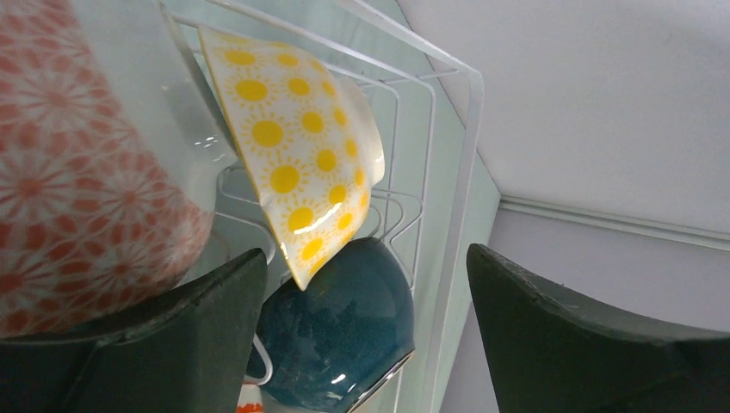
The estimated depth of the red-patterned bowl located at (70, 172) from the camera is 6 cm.
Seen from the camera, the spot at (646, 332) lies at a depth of 6 cm.
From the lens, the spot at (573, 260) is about 78 cm away.
